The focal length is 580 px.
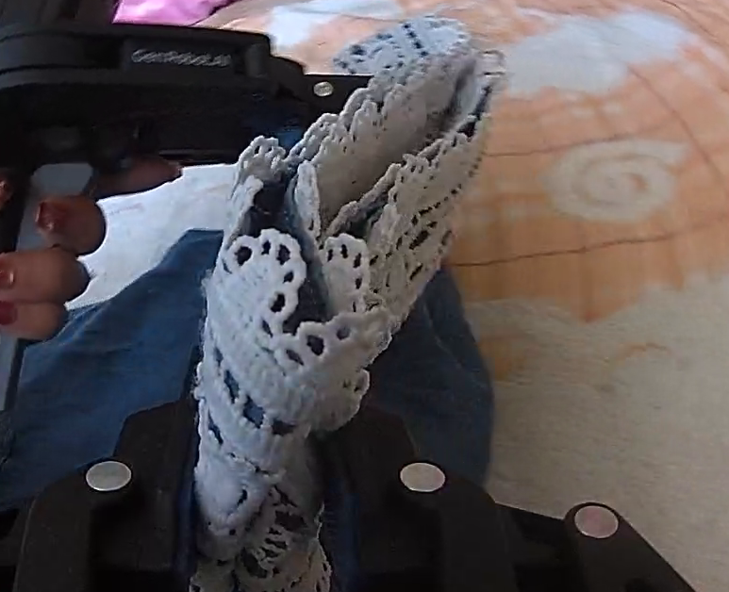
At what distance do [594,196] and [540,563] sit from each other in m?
0.216

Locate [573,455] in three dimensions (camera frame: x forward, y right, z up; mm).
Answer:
(171, 67, -51)

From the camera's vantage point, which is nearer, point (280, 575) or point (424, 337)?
point (280, 575)

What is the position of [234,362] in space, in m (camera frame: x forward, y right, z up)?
(0.086, -0.020, -0.010)

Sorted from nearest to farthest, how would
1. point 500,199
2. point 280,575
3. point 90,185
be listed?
point 280,575 < point 90,185 < point 500,199

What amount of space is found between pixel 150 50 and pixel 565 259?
0.588 ft

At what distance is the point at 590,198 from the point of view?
9.99 inches

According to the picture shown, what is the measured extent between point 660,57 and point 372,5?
29.3 cm

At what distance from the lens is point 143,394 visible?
0.243 meters

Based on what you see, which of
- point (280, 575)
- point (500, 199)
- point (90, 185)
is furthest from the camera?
point (500, 199)

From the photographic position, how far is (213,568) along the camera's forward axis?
99 mm

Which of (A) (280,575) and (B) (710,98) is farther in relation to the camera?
(B) (710,98)

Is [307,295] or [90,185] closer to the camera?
[307,295]

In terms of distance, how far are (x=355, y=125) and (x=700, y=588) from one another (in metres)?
0.149

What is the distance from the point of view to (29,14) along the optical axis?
0.445 ft

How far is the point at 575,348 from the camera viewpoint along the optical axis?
200 mm

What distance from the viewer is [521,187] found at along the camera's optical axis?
0.909 feet

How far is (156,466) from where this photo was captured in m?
0.085

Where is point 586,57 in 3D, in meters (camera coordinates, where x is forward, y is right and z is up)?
(0.333, 0.149, 0.147)

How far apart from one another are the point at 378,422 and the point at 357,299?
2.4 cm

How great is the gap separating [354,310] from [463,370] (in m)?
0.123

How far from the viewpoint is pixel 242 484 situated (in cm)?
9.1

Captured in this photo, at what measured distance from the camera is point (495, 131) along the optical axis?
31.7 cm
